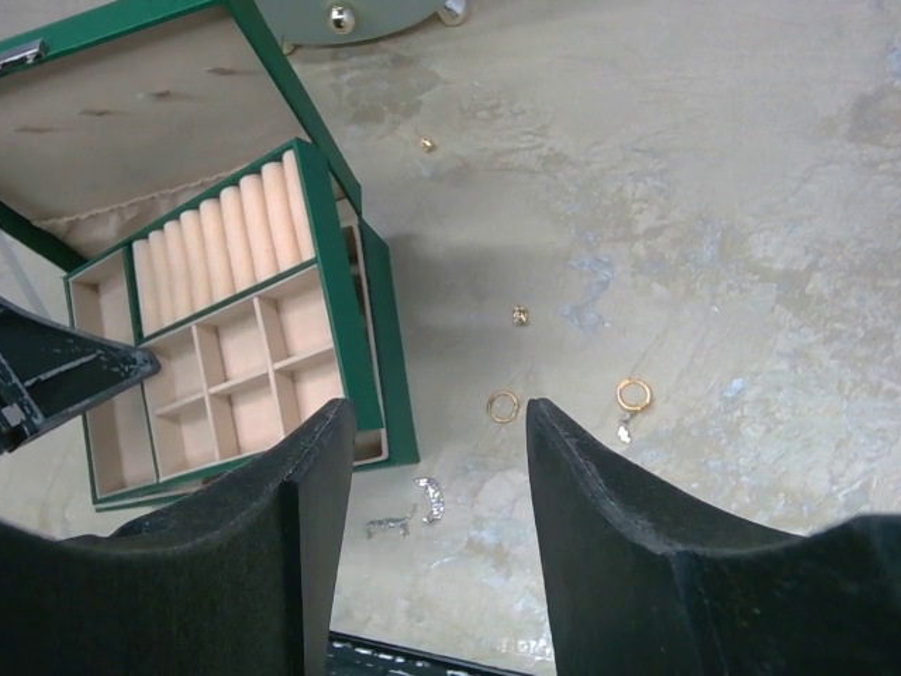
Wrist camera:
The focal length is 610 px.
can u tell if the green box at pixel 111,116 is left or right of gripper left
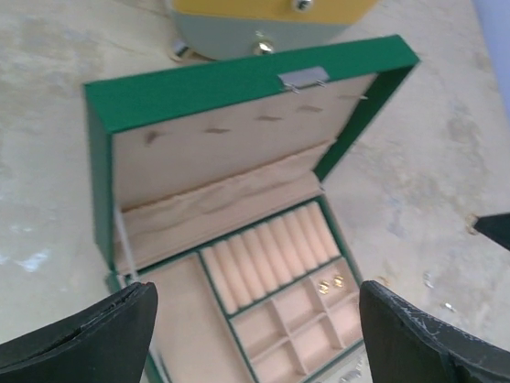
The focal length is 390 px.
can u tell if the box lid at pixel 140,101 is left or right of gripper left
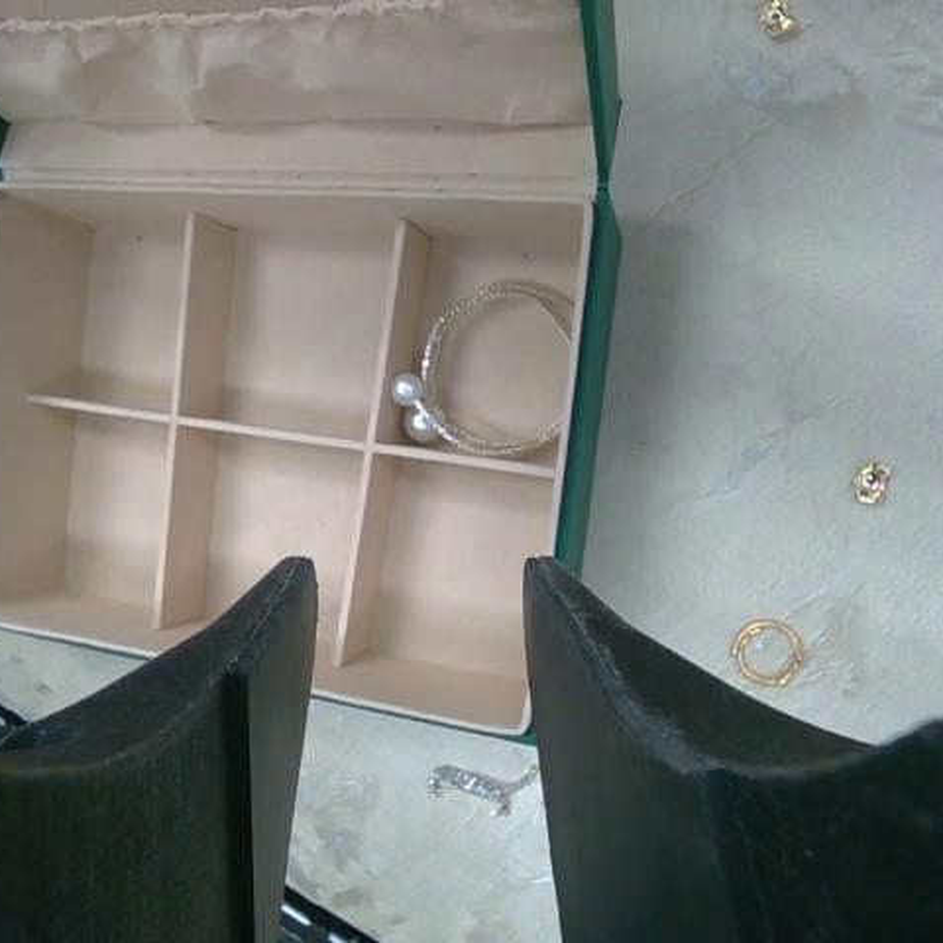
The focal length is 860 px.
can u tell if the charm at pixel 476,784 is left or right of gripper right
